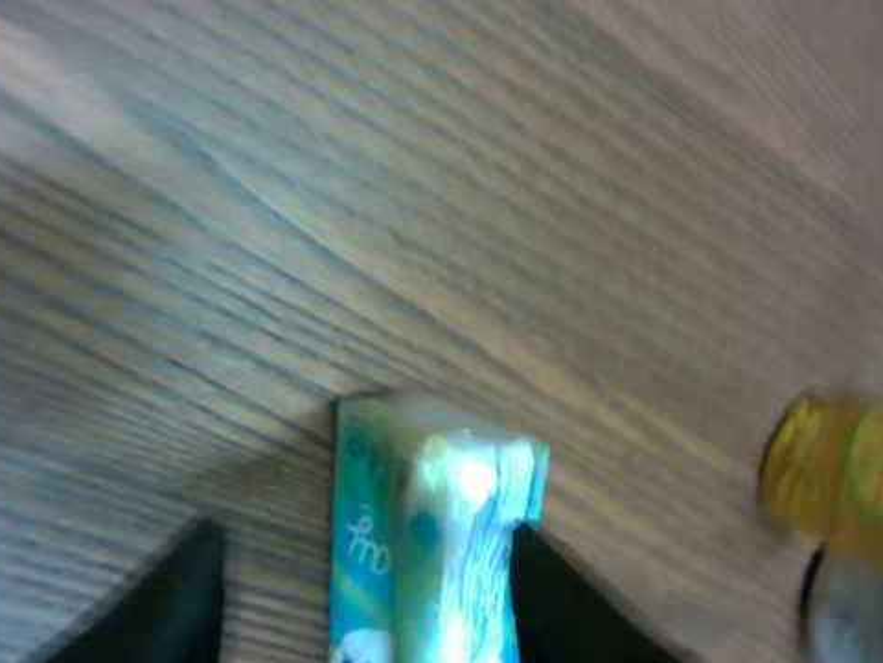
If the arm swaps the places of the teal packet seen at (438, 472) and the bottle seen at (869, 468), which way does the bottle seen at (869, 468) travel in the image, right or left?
left
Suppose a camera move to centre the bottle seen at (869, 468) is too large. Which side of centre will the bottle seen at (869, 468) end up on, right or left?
left
